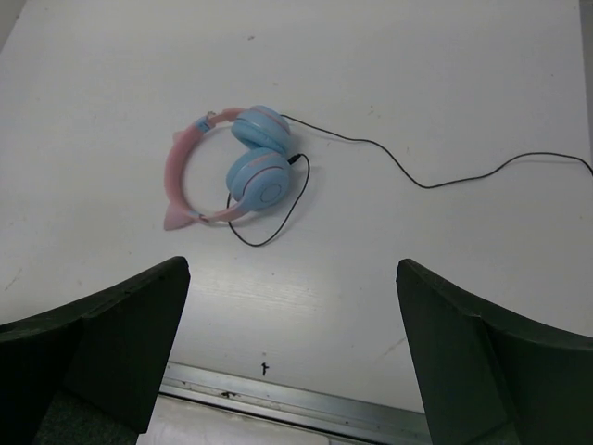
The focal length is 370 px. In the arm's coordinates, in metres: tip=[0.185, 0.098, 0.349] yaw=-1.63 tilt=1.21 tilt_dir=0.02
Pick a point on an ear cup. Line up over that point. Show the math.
Ear cup: pixel (258, 127)
Where the gripper would land: (358, 321)
Offset right in the image ≈ -0.119 m
Offset up in the image ≈ 0.249 m
Image right, in the arm's axes = (cos(yaw), sin(yaw)) = (cos(-1.63), sin(-1.63)) = (-0.059, -0.998)
Image up, in the arm's axes = (-sin(yaw), cos(yaw)) = (0.998, -0.059)
Move = offset right · image right + offset up · image up = -0.119 · (-0.059, -0.998) + 0.249 · (0.998, -0.059) = (0.256, 0.104) m
Target = tip + move = (0.185, 0.098) + (0.256, 0.104) = (0.441, 0.202) m
Distance to move = √(0.256² + 0.104²) = 0.276 m
Lined up to begin with (within 0.02 m)? 0.276 ≥ 0.02, so no
